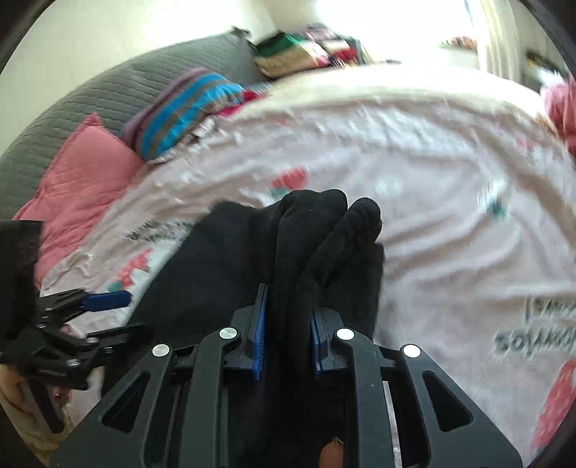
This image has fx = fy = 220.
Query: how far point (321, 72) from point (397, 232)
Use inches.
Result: 58.0 inches
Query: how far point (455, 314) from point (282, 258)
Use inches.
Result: 5.8 inches
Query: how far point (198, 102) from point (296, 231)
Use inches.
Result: 34.8 inches
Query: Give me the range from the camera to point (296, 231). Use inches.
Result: I'd say 4.6 inches.
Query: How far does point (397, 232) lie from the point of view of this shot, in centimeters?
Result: 20.5 centimeters from the camera.
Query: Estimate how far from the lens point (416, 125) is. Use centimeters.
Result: Roughly 32.9 centimeters from the viewpoint.
